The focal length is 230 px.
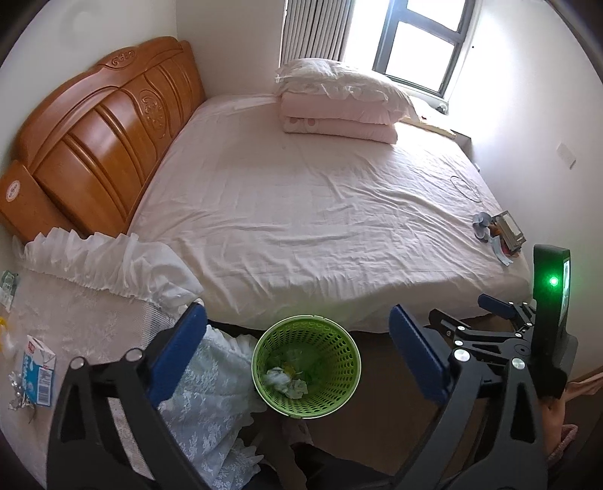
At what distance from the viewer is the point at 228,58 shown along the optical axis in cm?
113.3

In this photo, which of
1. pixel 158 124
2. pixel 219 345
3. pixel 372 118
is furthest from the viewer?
pixel 372 118

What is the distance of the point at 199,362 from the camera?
370 millimetres

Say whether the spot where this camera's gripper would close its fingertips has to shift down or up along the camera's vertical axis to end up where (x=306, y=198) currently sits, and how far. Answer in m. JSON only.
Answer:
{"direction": "up", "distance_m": 0.212}

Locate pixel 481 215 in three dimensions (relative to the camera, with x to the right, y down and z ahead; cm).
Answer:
(89.6, -14.9, 85.9)

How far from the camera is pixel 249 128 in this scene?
108.9cm

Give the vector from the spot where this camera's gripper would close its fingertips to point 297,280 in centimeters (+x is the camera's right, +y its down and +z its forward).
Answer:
(0.2, 6.1, 51.9)

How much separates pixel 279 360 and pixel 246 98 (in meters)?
1.531

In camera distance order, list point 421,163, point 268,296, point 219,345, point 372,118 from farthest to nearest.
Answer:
point 421,163 → point 372,118 → point 268,296 → point 219,345

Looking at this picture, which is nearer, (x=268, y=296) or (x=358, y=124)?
(x=268, y=296)

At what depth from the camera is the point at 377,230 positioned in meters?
0.791

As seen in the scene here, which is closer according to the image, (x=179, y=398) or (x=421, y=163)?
(x=179, y=398)

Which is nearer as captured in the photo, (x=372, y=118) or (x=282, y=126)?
(x=372, y=118)

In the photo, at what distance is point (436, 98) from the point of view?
178.5cm

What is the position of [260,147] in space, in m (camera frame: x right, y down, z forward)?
(-0.170, -0.457, 1.003)

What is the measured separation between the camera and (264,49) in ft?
3.675

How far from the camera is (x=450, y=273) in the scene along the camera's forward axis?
707 millimetres

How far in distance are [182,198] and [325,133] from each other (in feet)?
2.502

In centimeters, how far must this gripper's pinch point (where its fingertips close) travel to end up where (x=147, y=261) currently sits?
26.4

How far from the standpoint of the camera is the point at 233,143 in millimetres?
1008

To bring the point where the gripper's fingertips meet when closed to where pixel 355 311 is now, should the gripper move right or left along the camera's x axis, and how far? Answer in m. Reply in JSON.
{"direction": "right", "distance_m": 0.173}

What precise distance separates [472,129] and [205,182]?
235.6cm

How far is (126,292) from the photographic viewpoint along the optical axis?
0.849ft

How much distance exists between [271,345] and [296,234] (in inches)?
14.00

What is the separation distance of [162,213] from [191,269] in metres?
0.281

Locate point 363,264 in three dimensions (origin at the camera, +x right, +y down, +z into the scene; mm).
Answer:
(203, 58, 697)

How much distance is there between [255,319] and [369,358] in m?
0.707
